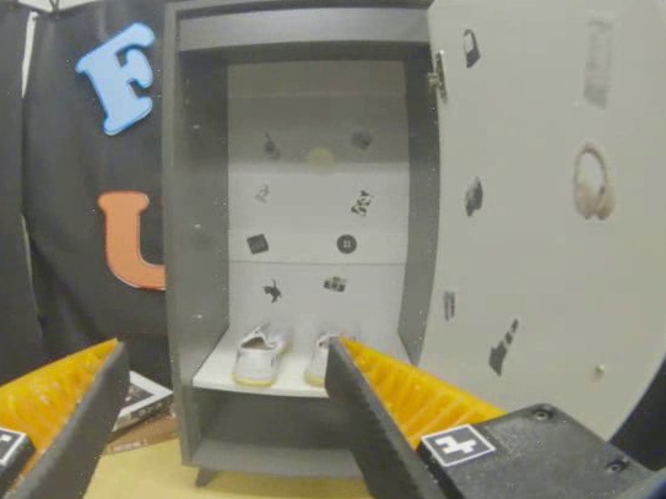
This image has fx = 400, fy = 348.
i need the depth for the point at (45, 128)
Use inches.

35.4 in

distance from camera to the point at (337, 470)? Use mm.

598 mm

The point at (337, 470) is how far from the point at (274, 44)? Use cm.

76.8 cm

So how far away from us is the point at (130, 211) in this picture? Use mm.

970 mm

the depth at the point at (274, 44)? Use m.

0.478 m

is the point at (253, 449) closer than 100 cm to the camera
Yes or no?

Yes

